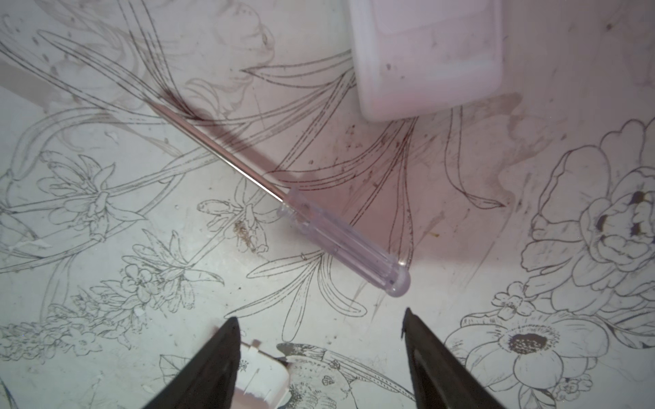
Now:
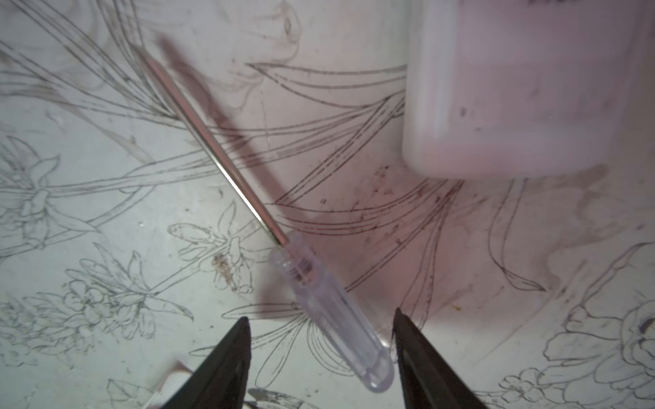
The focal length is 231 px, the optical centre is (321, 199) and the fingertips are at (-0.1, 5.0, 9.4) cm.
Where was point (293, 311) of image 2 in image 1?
[303, 261]
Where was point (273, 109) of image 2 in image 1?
[263, 98]
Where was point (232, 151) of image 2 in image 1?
[238, 136]
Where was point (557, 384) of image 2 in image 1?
[543, 294]
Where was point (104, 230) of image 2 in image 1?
[150, 216]
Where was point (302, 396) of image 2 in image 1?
[324, 344]
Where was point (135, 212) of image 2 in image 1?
[171, 197]
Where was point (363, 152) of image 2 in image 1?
[333, 118]
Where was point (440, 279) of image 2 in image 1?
[416, 211]
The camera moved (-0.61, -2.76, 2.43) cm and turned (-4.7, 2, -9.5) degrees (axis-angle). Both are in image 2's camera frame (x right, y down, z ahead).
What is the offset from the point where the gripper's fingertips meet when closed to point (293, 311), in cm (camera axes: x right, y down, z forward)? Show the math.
Same point in image 1: (303, 261)
Lens distortion: small
Corrected for the turn = (303, 261) rotated by (4.7, -2, 9.5) degrees = (287, 237)
Disparity in y = 237 - 311 = -74 px
Pixels from centre = 237 - 199 = 38 px
Depth = (focal length * move down - pixels from centre * move ahead) / disparity = (231 * (-2.76) - 38 * 2.43) / (-74) = (-637.56 - 92.34) / (-74) = -729.9 / (-74) = 9.9 cm
Right of the camera: about -1.2 cm
Down from the camera: about 4.5 cm
Offset = (right, down, depth) - fingertips = (-1.2, 4.5, 9.9) - (-0.1, 5.0, 9.4) = (-1.1, -0.5, 0.5) cm
Would the fingertips close on that exact spot? maybe
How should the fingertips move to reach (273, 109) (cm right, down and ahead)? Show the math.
Same point in image 1: (263, 98)
Lens distortion: small, but non-square pixels can throw off triangulation
Depth: about 7.6 cm
Right of the camera: about -1.6 cm
Down from the camera: about -2.8 cm
Offset = (right, down, depth) - fingertips = (-1.6, -2.8, 7.6) - (-0.1, 5.0, 9.4) = (-1.5, -7.8, -1.8) cm
Would the fingertips close on that exact spot? no
